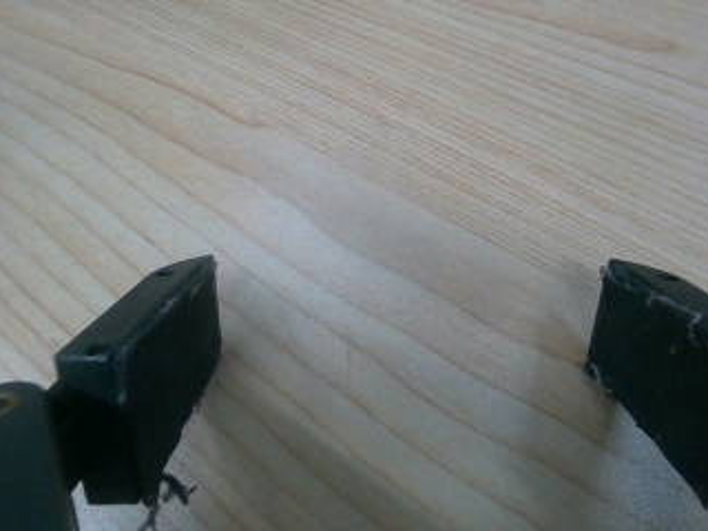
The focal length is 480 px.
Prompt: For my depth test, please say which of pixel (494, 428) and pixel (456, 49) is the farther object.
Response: pixel (456, 49)

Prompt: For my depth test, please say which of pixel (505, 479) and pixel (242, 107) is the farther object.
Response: pixel (242, 107)

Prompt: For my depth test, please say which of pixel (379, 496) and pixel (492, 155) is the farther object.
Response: pixel (492, 155)

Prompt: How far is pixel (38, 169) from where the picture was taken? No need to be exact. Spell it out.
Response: thirteen centimetres

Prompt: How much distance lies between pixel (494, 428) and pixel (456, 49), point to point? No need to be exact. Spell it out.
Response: eleven centimetres

